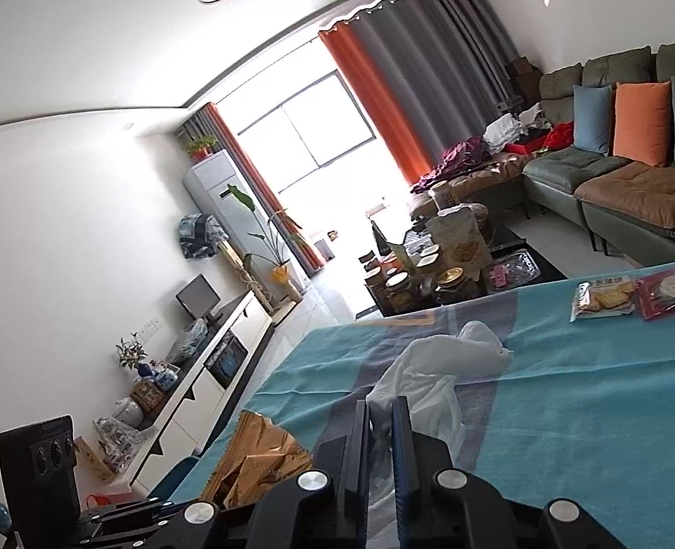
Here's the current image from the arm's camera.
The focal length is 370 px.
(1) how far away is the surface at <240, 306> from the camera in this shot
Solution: about 299 cm
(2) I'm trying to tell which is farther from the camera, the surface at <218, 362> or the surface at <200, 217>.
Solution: the surface at <200, 217>
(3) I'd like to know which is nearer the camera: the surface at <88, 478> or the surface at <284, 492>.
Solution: the surface at <284, 492>
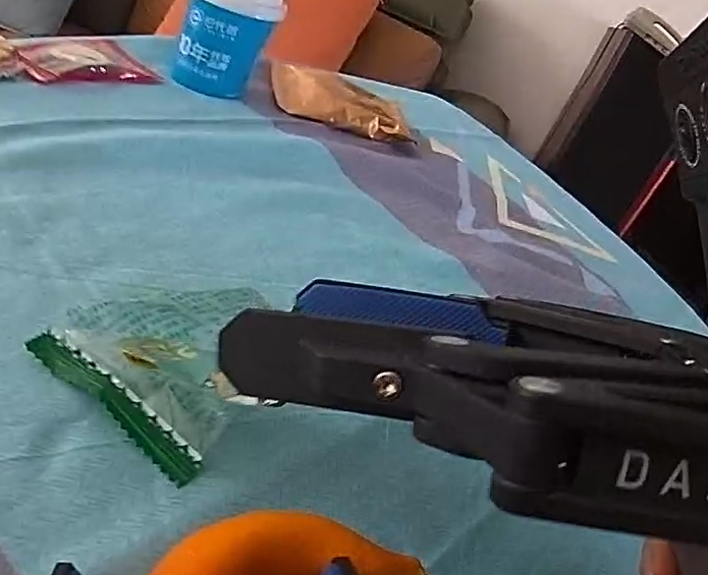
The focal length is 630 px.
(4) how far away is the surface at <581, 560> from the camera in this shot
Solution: about 20 cm
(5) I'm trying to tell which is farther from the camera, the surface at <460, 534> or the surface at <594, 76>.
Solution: the surface at <594, 76>
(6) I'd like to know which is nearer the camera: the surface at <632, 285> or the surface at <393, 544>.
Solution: the surface at <393, 544>
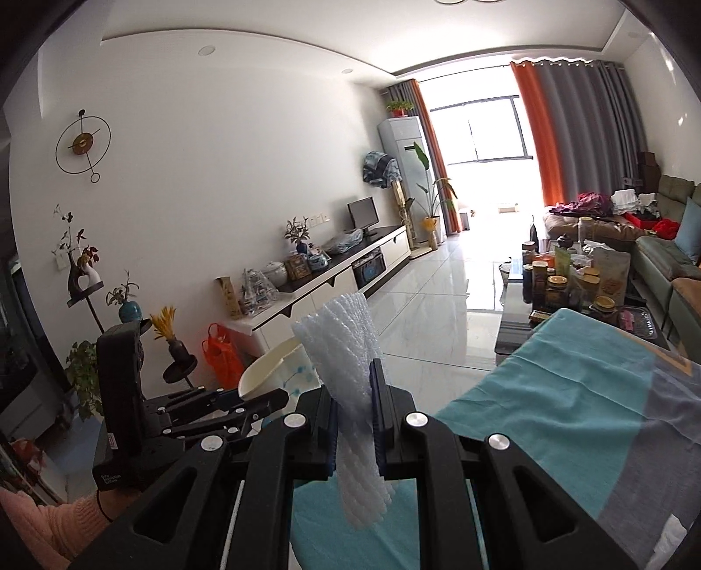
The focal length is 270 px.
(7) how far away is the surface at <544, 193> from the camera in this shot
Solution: about 252 cm
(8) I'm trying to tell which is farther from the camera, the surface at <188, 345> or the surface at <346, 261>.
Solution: the surface at <346, 261>
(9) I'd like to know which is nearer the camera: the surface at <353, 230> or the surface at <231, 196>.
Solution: the surface at <231, 196>
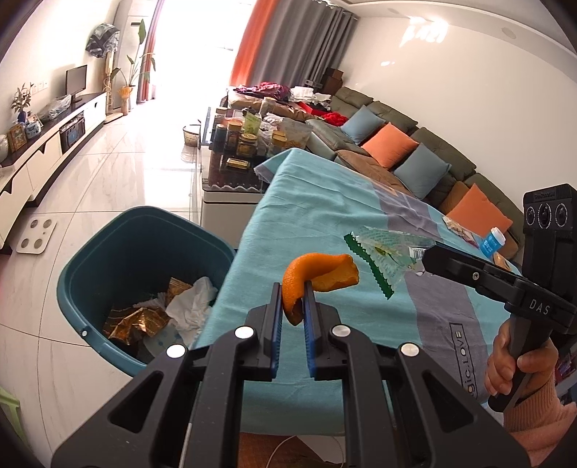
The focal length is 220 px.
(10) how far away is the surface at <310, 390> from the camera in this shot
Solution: about 13 cm
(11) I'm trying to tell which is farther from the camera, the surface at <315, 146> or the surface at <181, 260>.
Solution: the surface at <315, 146>
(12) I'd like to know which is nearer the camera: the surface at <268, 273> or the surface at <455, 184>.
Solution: the surface at <268, 273>
